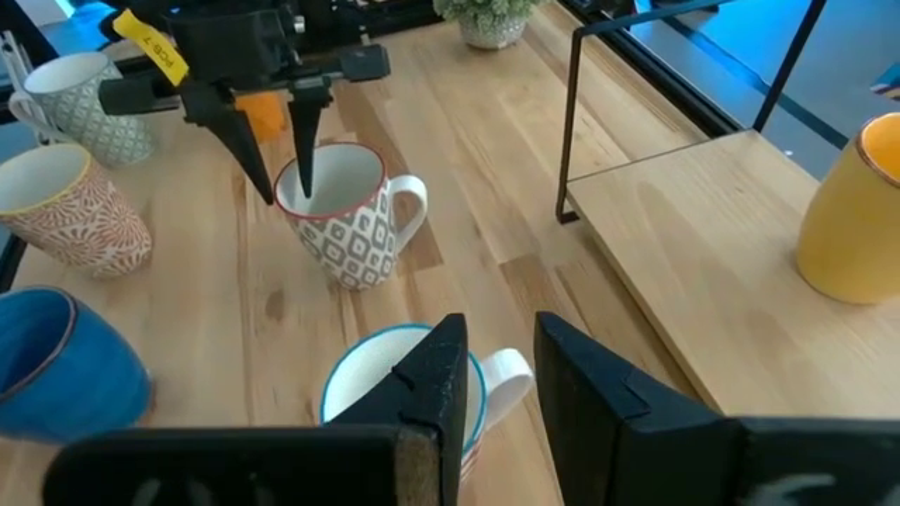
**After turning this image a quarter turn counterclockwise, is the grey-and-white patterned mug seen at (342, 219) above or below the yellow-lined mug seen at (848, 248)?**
below

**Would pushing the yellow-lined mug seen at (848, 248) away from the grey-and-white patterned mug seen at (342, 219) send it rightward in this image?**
yes

